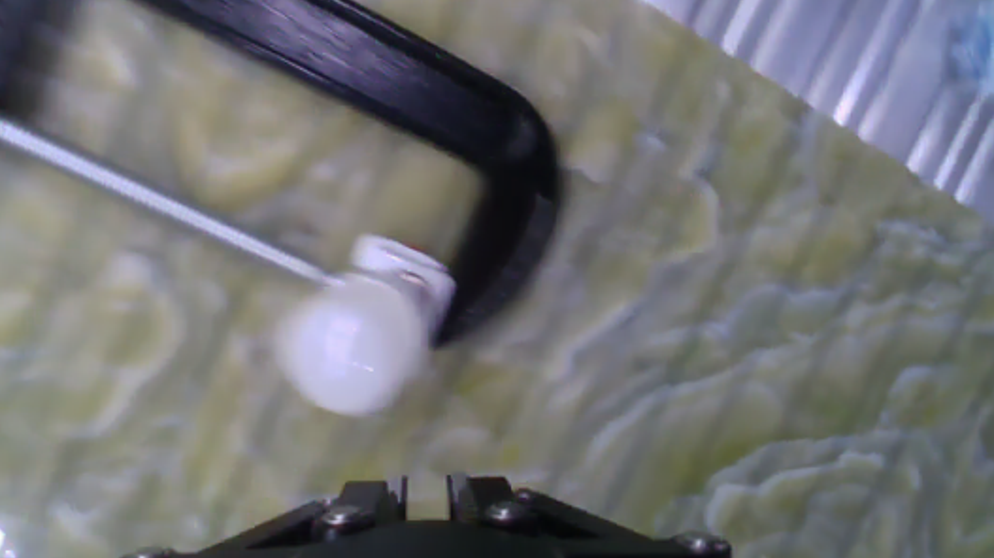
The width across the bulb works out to 5.6 cm.
